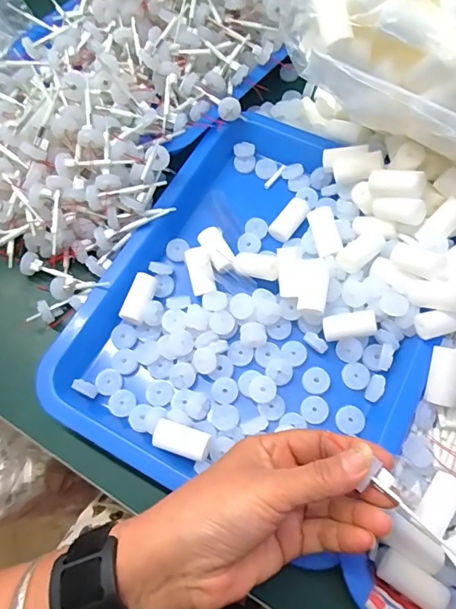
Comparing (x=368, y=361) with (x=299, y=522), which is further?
(x=368, y=361)

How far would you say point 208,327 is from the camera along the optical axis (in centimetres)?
36.9

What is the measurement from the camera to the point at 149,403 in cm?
35.6

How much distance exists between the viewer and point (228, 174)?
1.489 ft

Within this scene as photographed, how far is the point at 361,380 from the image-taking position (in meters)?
0.358

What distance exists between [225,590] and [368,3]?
35.0 cm

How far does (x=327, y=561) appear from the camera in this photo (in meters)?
0.292

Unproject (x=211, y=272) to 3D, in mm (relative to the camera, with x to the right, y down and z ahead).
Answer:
(-15, -28, 392)

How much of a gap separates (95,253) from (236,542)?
273 mm

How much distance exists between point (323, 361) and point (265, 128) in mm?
234

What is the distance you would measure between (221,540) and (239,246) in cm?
25.0

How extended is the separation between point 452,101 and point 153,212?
23.9 centimetres

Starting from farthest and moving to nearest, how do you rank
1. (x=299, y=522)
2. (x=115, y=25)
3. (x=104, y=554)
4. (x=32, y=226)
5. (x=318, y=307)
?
(x=115, y=25) → (x=32, y=226) → (x=318, y=307) → (x=299, y=522) → (x=104, y=554)

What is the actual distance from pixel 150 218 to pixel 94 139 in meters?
0.077

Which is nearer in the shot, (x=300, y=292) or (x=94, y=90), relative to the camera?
(x=300, y=292)

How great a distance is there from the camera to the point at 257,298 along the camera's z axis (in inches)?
14.74

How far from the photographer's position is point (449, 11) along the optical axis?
27.9cm

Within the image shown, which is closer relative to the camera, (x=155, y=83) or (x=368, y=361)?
(x=368, y=361)

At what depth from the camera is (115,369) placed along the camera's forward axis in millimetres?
369

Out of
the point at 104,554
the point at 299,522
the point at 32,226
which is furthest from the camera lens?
the point at 32,226

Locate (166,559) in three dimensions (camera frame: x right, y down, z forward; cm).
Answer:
(-3.0, 12.5, 22.4)

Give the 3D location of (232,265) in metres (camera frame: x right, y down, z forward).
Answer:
(0.004, -0.034, 0.395)

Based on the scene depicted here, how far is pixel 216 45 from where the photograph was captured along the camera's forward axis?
0.438 meters
